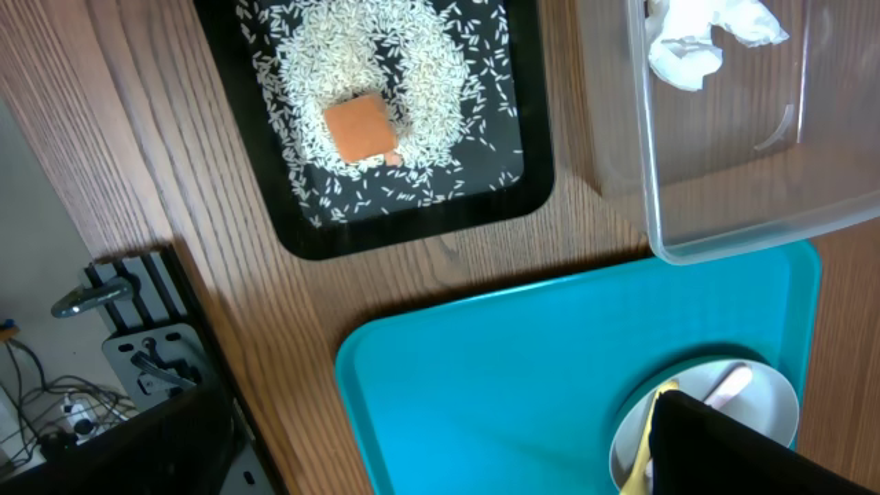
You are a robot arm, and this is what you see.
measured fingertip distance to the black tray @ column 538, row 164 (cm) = 25.4
